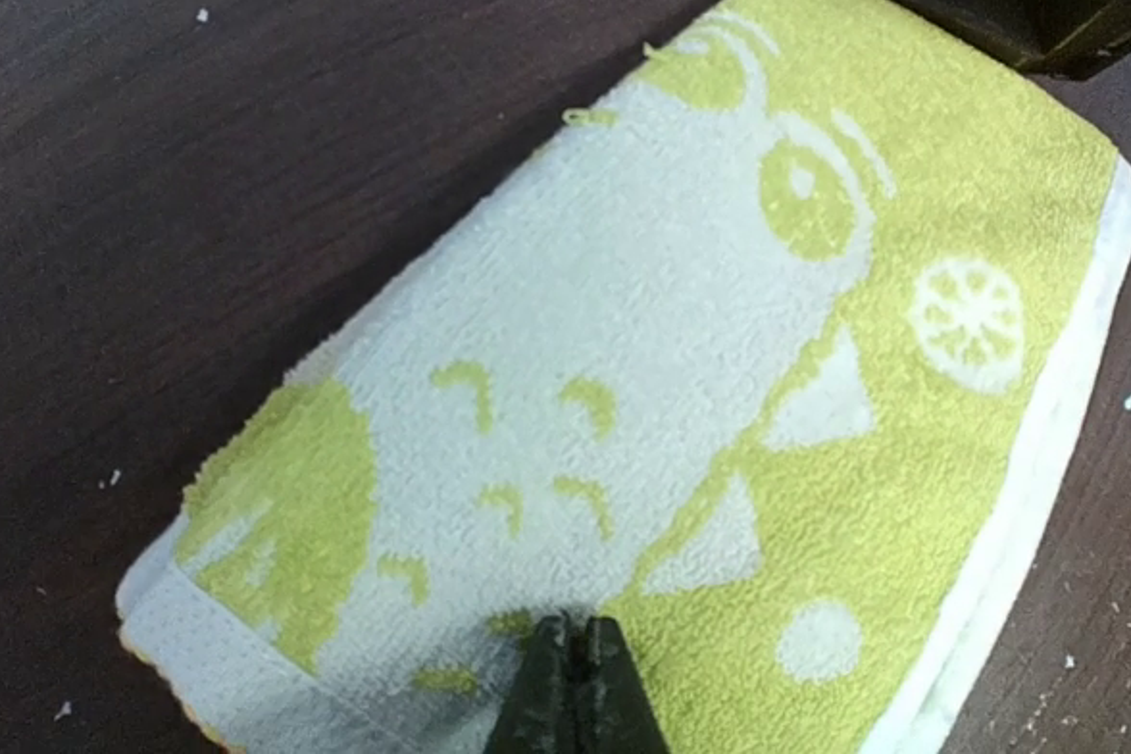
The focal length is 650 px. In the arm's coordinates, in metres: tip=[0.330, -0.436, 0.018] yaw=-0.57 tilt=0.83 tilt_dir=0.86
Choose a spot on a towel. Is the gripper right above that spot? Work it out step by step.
Towel: pixel (735, 387)
Spot straight below the gripper: (570, 642)
Gap right in the picture: about 0.026 m
Gap up in the picture: about 0.041 m
Picture right, in the arm's axes = (cos(yaw), sin(yaw)) = (cos(-0.57), sin(-0.57)) = (0.842, -0.540)
Picture up, in the arm's axes = (-sin(yaw), cos(yaw)) = (0.540, 0.842)
Move = gap right * picture right + gap up * picture up = 0.026 * (0.842, -0.540) + 0.041 * (0.540, 0.842) = (0.044, 0.020) m
New position = tip + move = (0.330, -0.436) + (0.044, 0.020) = (0.374, -0.416) m
Distance to move = sqrt(0.044^2 + 0.020^2) = 0.048 m
Lined up (within 0.02 m)? 0.048 >= 0.02, so no
